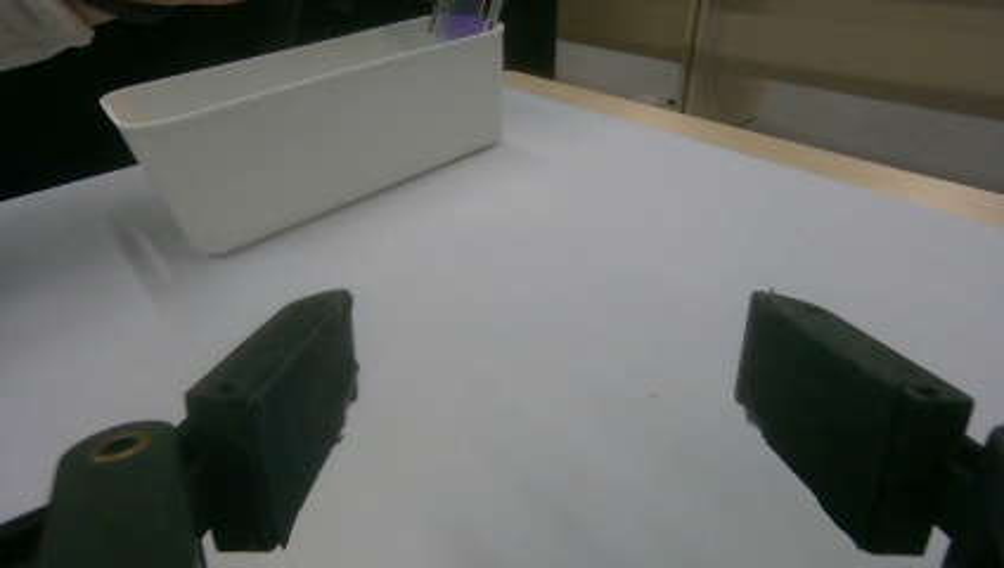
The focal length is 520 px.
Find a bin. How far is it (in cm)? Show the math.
Location: (320, 131)
Endpoints: (150, 177), (499, 80)
Apparent span = √((499 − 150)² + (177 − 80)²) = 362 px
Real span ≈ 25.0 cm
Depth = focal length × real span / apparent span = 520 × 25.0 / 362 = 35.9 cm
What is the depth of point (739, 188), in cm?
36.4
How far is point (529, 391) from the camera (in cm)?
23.7
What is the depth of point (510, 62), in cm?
118.3
